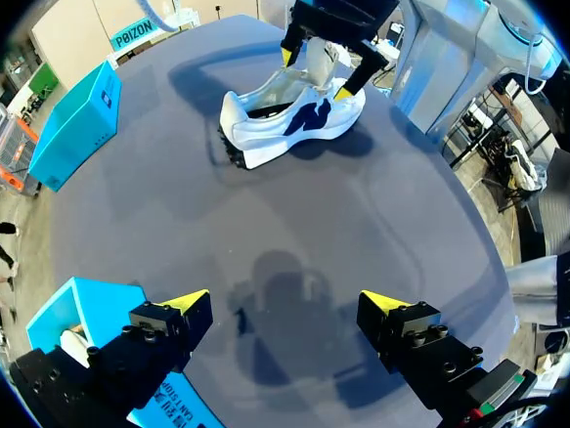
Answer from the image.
The point at (455, 243) to the point at (338, 252), how far (cm)? Number only.
Answer: 24
How far is the point at (270, 92) from where the picture was taken (cm)? Number only.
Answer: 29
What's the distance to the point at (455, 243) from the camera position (cm)? Number only.
Answer: 29
what is distance of the point at (188, 230) to the camera
Use cm. Number only.
Answer: 30
From the camera, how far is the point at (262, 390) (cm)? Number only.
Answer: 21
